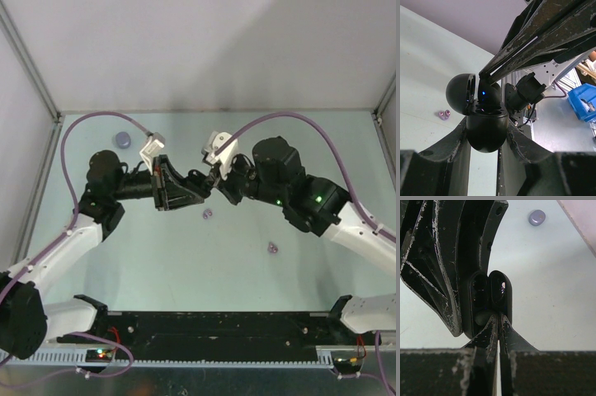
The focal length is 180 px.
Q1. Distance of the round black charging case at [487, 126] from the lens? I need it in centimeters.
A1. around 9.2 centimetres

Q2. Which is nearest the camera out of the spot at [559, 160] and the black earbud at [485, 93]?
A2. the spot at [559, 160]

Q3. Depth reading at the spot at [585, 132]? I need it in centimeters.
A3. around 80.1 centimetres

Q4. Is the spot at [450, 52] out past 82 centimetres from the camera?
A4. no

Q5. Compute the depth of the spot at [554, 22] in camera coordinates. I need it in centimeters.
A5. around 11.3 centimetres

